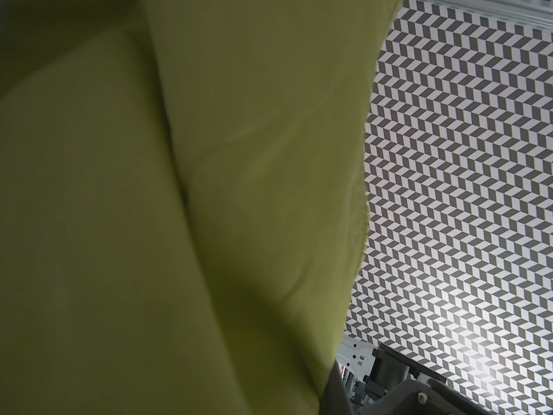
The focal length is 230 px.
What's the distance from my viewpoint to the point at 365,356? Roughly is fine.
Judging by eye, the point at 365,356 is 38 centimeters from the camera.

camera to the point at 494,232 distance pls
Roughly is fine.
In camera coordinates, the point at 494,232 has a depth of 54 centimeters.

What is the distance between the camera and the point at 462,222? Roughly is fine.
Judging by eye, the point at 462,222 is 57 centimeters from the camera.

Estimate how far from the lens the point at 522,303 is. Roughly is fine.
The depth at the point at 522,303 is 52 centimeters.

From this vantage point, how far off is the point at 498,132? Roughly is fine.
The depth at the point at 498,132 is 51 centimeters.

